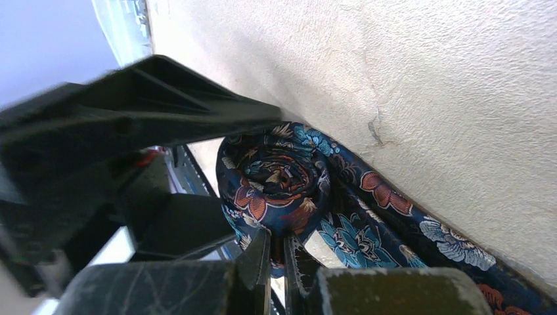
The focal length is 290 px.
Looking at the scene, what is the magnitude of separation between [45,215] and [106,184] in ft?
0.110

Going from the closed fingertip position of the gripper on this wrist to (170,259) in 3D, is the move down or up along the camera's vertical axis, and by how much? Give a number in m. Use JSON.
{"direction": "down", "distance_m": 0.022}

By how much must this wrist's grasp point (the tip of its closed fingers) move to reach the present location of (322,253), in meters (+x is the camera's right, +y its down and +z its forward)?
(0.030, 0.030, 0.056)

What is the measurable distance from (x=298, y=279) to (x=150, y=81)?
121mm

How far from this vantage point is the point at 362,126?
0.436ft

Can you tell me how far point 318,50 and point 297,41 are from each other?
0.058 feet

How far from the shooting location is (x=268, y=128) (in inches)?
6.63

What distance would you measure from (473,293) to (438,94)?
0.084 metres

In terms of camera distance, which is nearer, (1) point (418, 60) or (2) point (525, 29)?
(2) point (525, 29)

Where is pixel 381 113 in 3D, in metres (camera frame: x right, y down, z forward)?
(0.042, -0.020, 0.122)

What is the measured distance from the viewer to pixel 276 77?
179mm

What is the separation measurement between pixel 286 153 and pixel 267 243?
0.056 meters

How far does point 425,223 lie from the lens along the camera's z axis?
116mm

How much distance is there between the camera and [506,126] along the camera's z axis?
85 mm

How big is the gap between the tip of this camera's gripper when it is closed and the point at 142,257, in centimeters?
8.7

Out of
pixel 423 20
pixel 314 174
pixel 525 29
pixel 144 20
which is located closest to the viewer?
pixel 525 29

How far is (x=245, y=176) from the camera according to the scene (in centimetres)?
14.5

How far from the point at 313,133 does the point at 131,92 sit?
0.097 meters

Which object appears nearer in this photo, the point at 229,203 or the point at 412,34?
the point at 412,34

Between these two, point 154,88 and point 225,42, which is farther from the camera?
point 225,42

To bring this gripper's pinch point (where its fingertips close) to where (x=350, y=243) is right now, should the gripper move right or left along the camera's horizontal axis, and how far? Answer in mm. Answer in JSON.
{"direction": "right", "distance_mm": 37}

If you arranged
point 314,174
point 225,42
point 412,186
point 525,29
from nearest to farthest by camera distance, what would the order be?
point 525,29 → point 412,186 → point 314,174 → point 225,42

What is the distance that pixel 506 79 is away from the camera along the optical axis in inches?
3.20

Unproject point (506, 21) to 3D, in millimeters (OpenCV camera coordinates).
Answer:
(61, -38, 77)

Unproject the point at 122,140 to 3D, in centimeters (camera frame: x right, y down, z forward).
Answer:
(-6.6, -0.9, 11.7)

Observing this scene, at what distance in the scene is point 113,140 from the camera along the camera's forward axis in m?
0.114

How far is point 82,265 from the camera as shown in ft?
0.519
